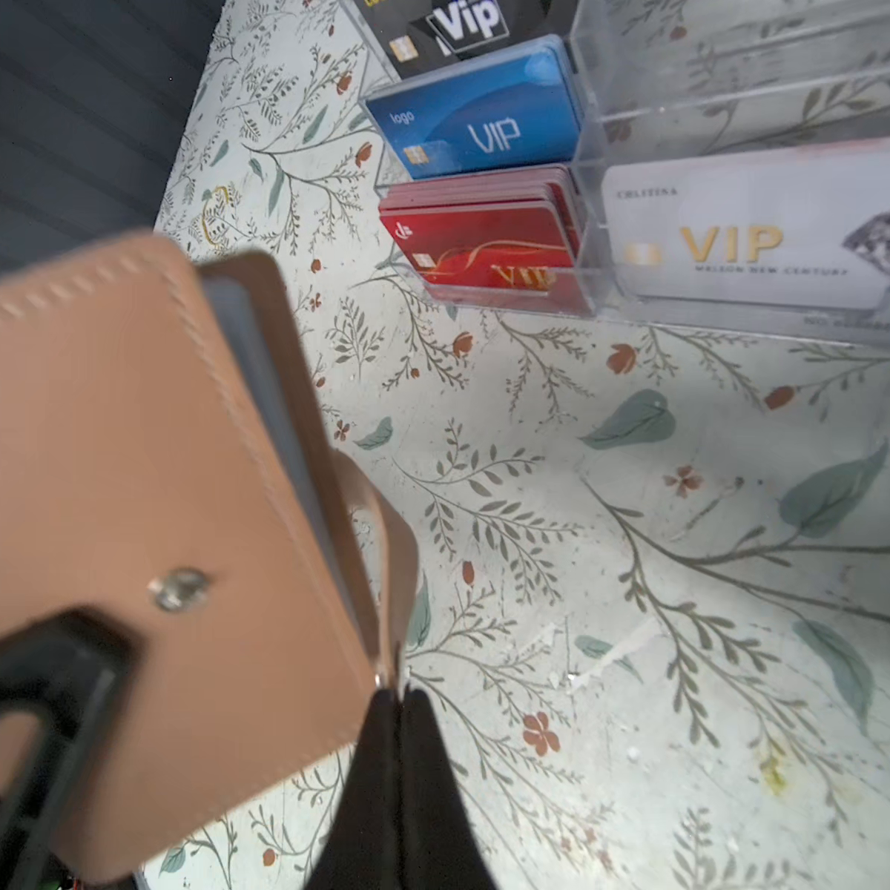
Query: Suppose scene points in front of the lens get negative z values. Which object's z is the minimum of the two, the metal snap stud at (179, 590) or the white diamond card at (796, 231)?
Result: the white diamond card
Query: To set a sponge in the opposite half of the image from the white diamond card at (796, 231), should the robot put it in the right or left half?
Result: left
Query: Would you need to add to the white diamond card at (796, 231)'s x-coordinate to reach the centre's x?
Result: no
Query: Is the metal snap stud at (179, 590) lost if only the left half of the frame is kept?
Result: no
